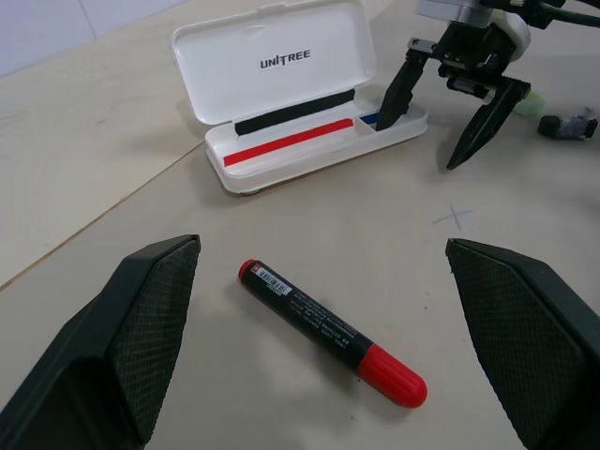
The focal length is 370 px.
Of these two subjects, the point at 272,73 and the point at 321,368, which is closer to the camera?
the point at 321,368

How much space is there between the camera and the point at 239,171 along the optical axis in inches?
12.39

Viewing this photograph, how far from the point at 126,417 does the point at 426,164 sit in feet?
0.95

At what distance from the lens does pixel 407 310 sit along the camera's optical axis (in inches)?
8.49

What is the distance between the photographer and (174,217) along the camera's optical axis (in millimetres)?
287

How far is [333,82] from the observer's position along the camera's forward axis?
36.3 cm

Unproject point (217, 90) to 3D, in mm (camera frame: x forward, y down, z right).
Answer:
(332, -123, -73)

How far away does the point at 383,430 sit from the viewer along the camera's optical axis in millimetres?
173

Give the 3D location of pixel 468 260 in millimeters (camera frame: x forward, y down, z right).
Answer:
(93, 9, 43)

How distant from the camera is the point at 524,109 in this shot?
0.34 m

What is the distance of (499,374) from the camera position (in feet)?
0.25

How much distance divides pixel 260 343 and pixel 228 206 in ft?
0.39

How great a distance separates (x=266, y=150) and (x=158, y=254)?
265 mm

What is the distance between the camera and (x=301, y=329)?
0.20m

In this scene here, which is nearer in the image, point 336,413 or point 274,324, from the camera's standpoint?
point 336,413

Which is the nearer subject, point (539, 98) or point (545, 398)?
point (545, 398)

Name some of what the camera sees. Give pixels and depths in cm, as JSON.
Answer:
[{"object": "open pencil case", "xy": [292, 93], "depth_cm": 35.5}, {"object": "red marker", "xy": [328, 333], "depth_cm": 19.2}]

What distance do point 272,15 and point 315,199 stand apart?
0.17 meters
